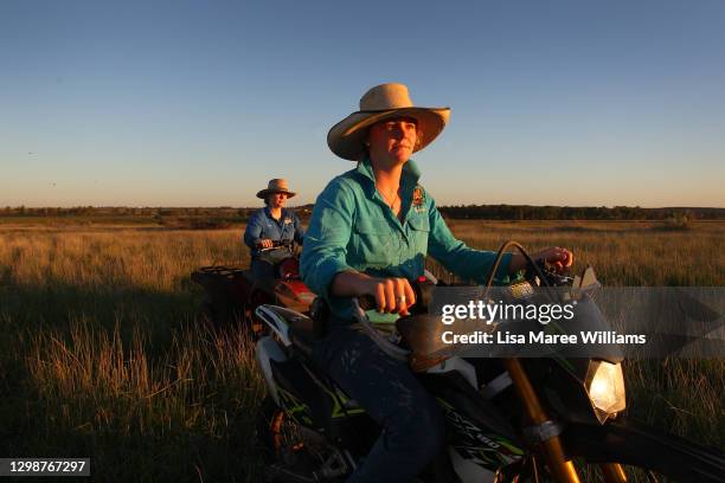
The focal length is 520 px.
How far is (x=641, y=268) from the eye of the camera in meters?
11.9

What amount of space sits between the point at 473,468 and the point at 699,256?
15722 mm

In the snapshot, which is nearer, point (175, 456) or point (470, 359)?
point (470, 359)

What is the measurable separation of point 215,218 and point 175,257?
49421mm

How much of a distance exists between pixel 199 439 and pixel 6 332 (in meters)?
4.10

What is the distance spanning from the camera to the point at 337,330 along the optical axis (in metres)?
2.55

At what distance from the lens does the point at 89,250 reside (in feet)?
63.6

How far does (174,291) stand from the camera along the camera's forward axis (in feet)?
32.7

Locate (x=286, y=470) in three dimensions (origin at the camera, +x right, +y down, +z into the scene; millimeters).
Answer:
(-427, 1280, 2924)

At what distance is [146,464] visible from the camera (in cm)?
350

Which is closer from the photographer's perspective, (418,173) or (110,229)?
(418,173)

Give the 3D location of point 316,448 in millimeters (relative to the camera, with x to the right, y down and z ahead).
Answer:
(-250, 1133, 2871)

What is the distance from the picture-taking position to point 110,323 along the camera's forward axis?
7.07 meters

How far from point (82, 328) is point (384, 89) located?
19.0 feet

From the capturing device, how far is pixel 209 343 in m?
5.84

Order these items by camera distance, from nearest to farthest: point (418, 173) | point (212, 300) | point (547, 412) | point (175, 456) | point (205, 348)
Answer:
point (547, 412) < point (418, 173) < point (175, 456) < point (205, 348) < point (212, 300)

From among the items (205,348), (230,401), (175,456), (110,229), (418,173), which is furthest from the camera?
(110,229)

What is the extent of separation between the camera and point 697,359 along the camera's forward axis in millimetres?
5168

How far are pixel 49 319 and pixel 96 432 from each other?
14.1 ft

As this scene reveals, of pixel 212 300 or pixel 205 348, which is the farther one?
pixel 212 300

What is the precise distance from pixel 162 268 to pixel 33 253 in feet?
24.3

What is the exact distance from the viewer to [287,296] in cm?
545

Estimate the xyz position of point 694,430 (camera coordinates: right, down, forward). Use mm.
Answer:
(2362, 1343, 3723)
